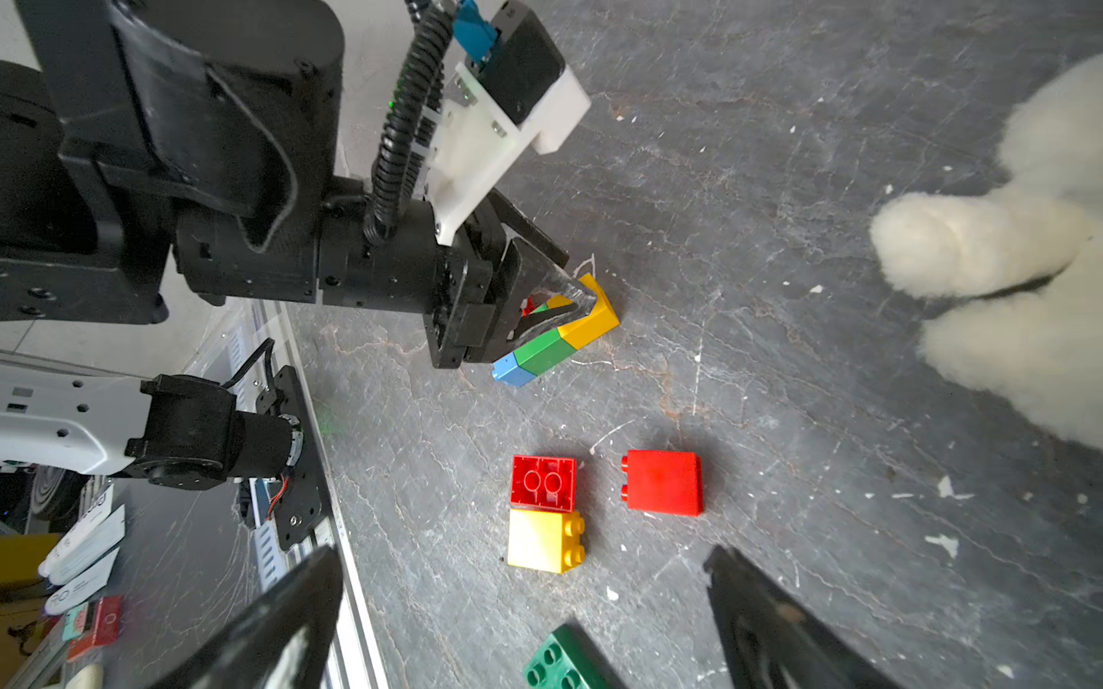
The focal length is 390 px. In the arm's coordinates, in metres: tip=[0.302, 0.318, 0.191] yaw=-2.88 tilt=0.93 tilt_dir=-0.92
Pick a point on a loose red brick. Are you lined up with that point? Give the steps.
Loose red brick: at (662, 483)
Spot straight below the gripper: (660, 532)
Offset right in the image ~ 0.009 m
Offset up in the image ~ 0.026 m
Image right, in the arm's axes = (cos(yaw), sin(yaw)) = (cos(-2.88), sin(-2.88)) = (-0.966, -0.259)
Image up, in the arm's axes = (-sin(yaw), cos(yaw)) = (0.259, -0.966)
Move = offset right * image right + offset up * image up = 0.009 * (-0.966, -0.259) + 0.026 * (0.259, -0.966) = (-0.002, -0.027) m
Goal = tip + move = (0.302, 0.318) + (-0.002, -0.027) = (0.300, 0.291) m
Length of the move = sqrt((-0.002)**2 + (-0.027)**2) = 0.027 m
Lined up (within 0.02 m)? 0.027 >= 0.02, so no
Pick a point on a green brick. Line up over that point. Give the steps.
Green brick: at (558, 661)
Spot straight below the gripper: (660, 532)
Offset right in the image ~ -0.063 m
Offset up in the image ~ -0.067 m
Image right, in the arm's axes = (cos(yaw), sin(yaw)) = (cos(-2.88), sin(-2.88)) = (-0.966, -0.259)
Image up, in the arm's axes = (-sin(yaw), cos(yaw)) = (0.259, -0.966)
Move = offset right * image right + offset up * image up = -0.063 * (-0.966, -0.259) + (-0.067) * (0.259, -0.966) = (0.044, 0.081) m
Goal = tip + move = (0.302, 0.318) + (0.044, 0.081) = (0.346, 0.399) m
Length of the move = sqrt(0.044**2 + 0.081**2) = 0.092 m
Lined up already (within 0.02 m)? 0.092 >= 0.02, so no
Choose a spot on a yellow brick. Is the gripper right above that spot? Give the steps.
Yellow brick: at (541, 540)
Spot straight below the gripper: (660, 532)
Offset right in the image ~ -0.069 m
Offset up in the image ~ -0.005 m
Image right, in the arm's axes = (cos(yaw), sin(yaw)) = (cos(-2.88), sin(-2.88)) = (-0.966, -0.259)
Image up, in the arm's axes = (-sin(yaw), cos(yaw)) = (0.259, -0.966)
Move = offset right * image right + offset up * image up = -0.069 * (-0.966, -0.259) + (-0.005) * (0.259, -0.966) = (0.065, 0.023) m
Goal = tip + move = (0.302, 0.318) + (0.065, 0.023) = (0.367, 0.341) m
Length of the move = sqrt(0.065**2 + 0.023**2) = 0.069 m
Lined up (within 0.02 m)? 0.069 >= 0.02, so no
